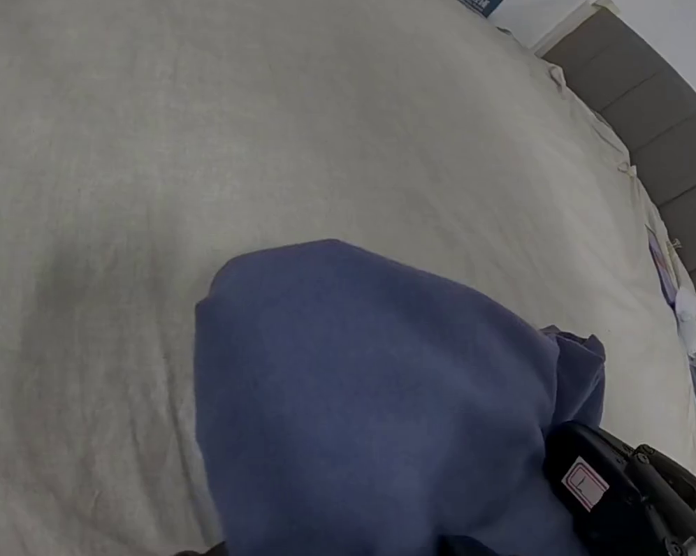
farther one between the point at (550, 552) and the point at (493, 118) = The point at (493, 118).
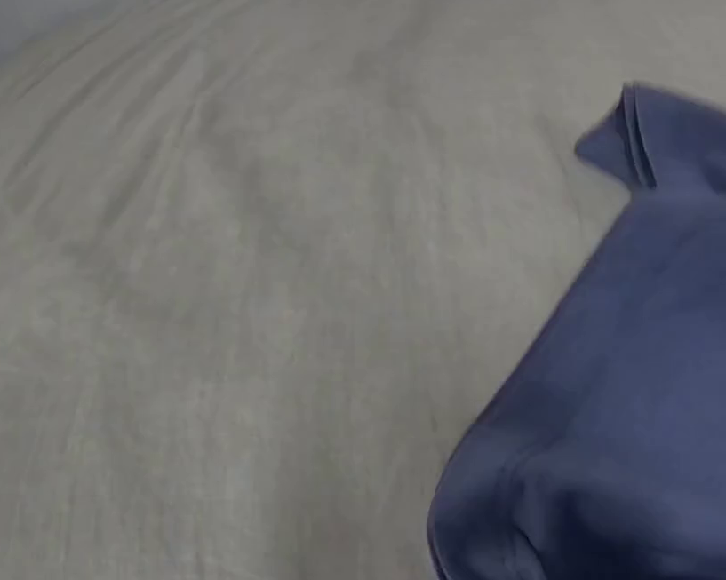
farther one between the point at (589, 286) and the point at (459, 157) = The point at (459, 157).
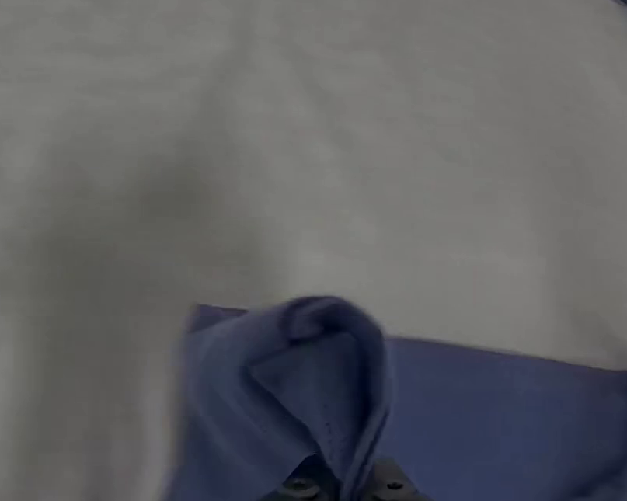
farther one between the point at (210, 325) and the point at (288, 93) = The point at (288, 93).
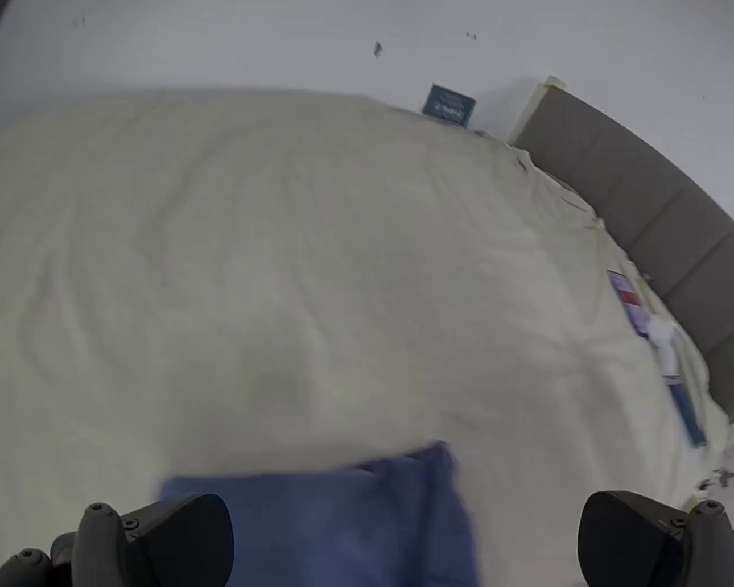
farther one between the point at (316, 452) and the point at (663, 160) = The point at (663, 160).
